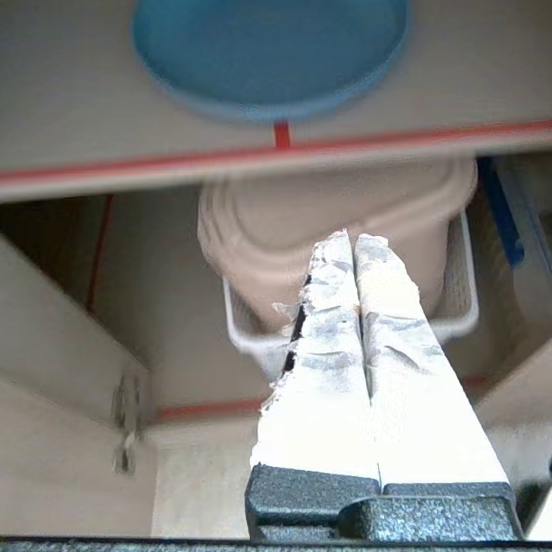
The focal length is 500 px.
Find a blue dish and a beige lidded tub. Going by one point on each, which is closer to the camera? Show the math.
Blue dish: at (271, 54), depth: about 36.5 cm
Beige lidded tub: at (279, 231), depth: about 41.8 cm
Depths: 36.5 < 41.8
Closer to the camera: blue dish
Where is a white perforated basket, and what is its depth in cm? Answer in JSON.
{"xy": [463, 299], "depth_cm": 51.4}
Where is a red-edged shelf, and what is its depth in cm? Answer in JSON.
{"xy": [509, 92], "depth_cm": 35.2}
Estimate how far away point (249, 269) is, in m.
0.417
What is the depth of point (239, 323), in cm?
51.0
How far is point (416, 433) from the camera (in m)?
0.070
